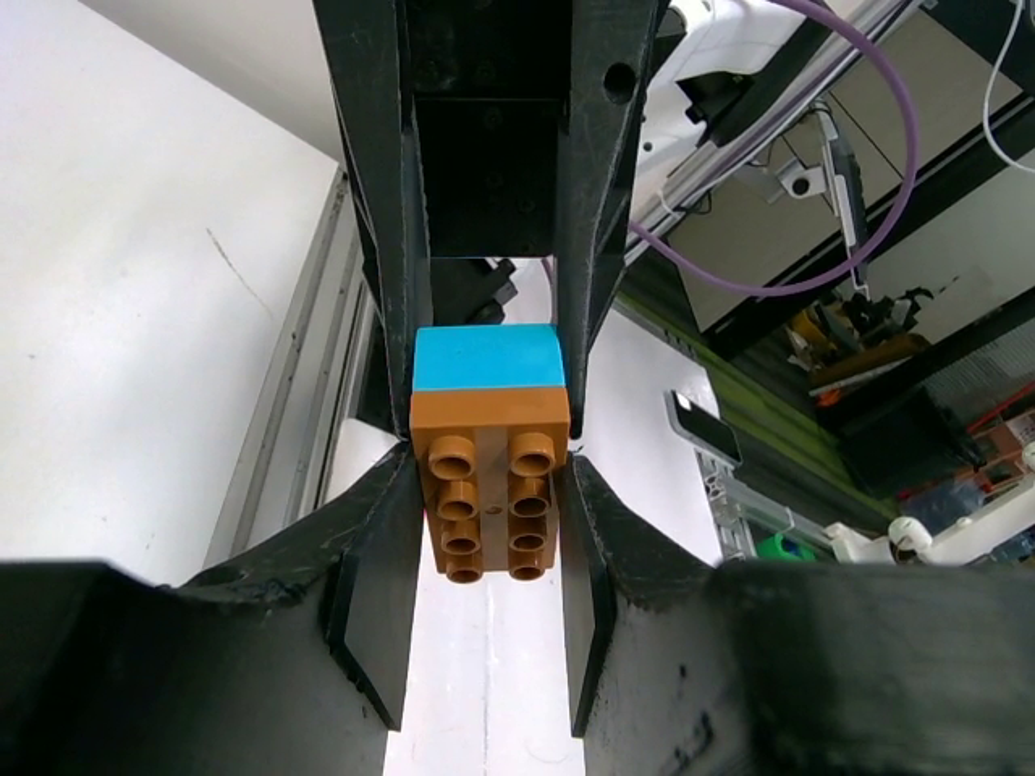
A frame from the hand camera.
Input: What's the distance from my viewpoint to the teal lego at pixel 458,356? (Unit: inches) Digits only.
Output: 5.4
